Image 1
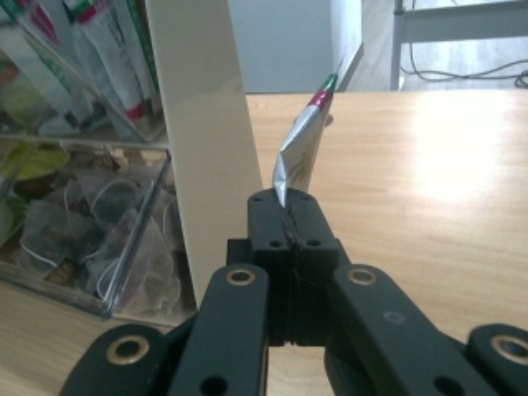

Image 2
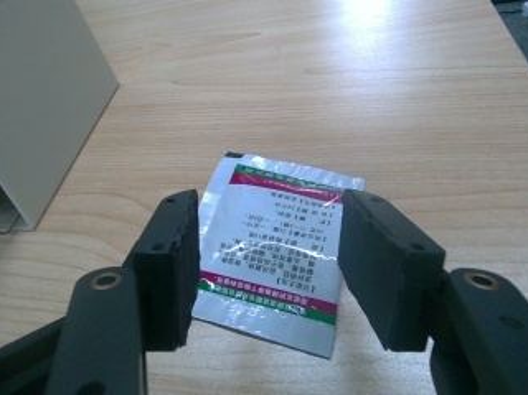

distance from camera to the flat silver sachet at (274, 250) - 149 millimeters.
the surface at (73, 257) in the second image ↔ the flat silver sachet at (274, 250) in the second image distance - 99 millimeters.
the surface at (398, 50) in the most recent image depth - 224 millimeters.
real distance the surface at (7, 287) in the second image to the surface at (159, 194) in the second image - 85 millimeters.
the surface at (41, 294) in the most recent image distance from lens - 159 millimeters.
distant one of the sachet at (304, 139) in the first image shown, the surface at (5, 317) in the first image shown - The surface at (5, 317) in the first image shown.
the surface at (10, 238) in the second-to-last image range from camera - 234 millimeters.
